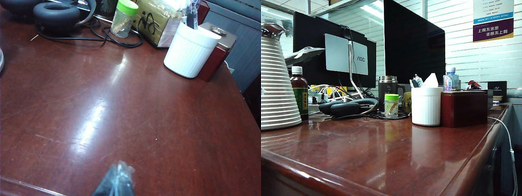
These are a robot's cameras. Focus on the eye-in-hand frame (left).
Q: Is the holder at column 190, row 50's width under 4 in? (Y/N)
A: Y.
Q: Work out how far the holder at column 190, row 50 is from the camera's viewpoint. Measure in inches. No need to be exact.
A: It's 15 in away.
